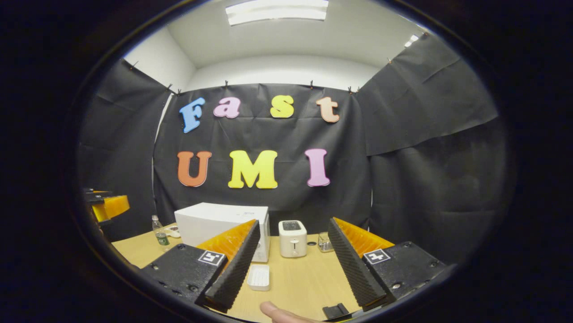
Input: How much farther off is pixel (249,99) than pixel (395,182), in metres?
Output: Approx. 0.359 metres
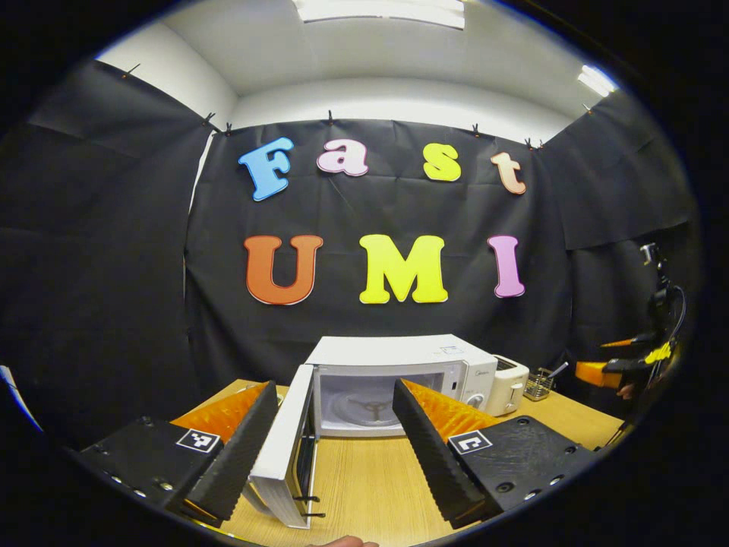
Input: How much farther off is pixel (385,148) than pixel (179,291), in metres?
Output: Approx. 0.239 metres
